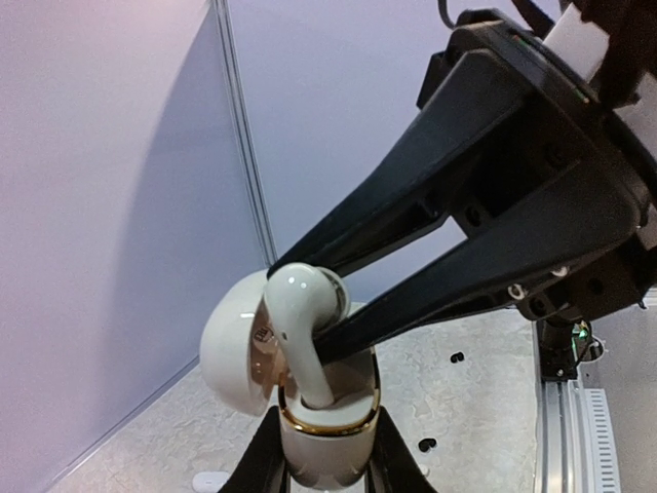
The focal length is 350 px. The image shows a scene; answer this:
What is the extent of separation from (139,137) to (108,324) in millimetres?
392

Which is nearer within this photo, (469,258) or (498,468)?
(469,258)

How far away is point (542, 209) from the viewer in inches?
2.49

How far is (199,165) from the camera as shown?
2.687 feet

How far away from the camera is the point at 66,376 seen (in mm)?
488

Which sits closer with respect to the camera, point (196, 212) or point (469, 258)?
point (469, 258)

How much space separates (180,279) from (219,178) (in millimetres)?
289

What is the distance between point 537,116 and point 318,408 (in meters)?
0.086

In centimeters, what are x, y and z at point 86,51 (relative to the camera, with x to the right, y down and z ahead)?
(-47.1, -37.4, 50.6)

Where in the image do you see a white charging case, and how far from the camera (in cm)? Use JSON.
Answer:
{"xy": [326, 440], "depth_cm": 6.1}

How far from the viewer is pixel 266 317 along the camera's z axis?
0.076 meters

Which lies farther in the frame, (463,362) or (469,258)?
(463,362)

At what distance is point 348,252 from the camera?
0.261ft

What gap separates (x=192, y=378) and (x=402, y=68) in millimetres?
836

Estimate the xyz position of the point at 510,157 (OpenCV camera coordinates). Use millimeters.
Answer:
(53, -24, 88)

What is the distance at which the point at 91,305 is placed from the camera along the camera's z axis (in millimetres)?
555

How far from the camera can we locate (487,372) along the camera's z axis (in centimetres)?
56.1

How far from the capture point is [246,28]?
82.9cm
